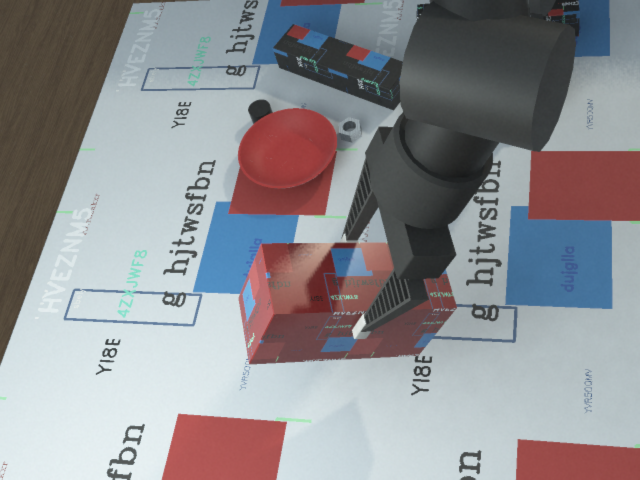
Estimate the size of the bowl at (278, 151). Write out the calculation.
Real size ≈ 12.1 cm
Endpoints: (242, 170), (332, 125)
Apparent size = sqrt((332 - 242)^2 + (170 - 125)^2) = 101 px
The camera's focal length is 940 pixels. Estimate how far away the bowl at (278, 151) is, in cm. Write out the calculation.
Depth = focal length * real size / apparent size = 940 * 12.1 / 101 = 112.6 cm
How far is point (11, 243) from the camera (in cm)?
210.9
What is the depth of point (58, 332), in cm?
106.3
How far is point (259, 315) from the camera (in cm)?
79.6
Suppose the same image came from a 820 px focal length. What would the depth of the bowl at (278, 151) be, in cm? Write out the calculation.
Depth = focal length * real size / apparent size = 820 * 12.1 / 101 = 98.2 cm
